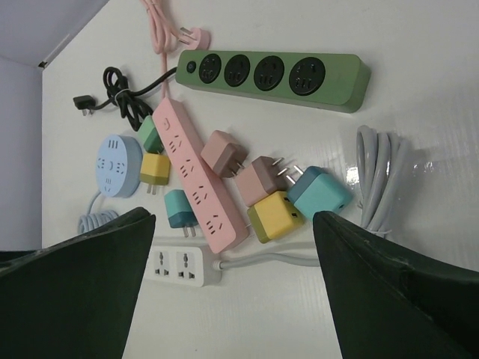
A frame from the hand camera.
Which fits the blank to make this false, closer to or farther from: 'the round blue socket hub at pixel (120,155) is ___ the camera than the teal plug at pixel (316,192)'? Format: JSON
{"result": "closer to"}
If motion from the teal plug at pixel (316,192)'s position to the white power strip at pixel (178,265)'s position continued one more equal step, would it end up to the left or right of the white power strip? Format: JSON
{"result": "left"}
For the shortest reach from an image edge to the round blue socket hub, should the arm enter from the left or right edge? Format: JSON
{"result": "left"}
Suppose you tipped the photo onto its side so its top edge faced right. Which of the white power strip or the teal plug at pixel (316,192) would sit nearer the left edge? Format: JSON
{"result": "the white power strip"}
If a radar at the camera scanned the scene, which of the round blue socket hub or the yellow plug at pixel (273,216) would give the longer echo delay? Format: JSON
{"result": "the round blue socket hub"}
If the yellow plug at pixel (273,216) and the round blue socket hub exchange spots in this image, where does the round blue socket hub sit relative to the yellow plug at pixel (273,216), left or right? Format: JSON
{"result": "right"}
